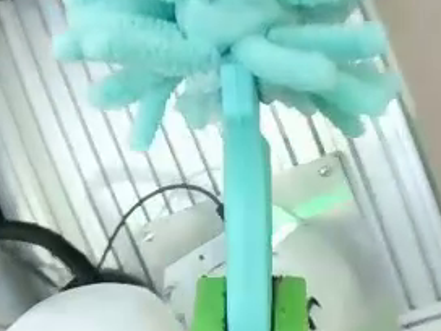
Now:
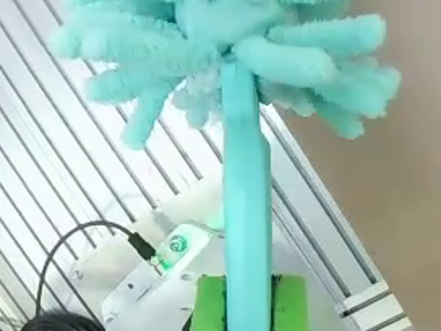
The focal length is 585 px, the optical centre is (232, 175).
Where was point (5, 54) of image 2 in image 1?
hidden
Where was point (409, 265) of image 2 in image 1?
out of view
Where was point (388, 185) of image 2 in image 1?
out of view
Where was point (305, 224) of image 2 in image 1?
[389, 230]
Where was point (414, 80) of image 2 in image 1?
out of view
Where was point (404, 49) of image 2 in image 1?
out of view
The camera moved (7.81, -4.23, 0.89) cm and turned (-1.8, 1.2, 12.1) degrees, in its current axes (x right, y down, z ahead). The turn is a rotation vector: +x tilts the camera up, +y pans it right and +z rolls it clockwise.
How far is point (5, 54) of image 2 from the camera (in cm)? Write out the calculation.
In image 1: hidden, so can't triangulate
Depth ~ 58.8 cm
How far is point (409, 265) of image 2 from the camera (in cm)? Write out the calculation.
In image 1: out of view, so can't triangulate
Depth ~ 39.6 cm
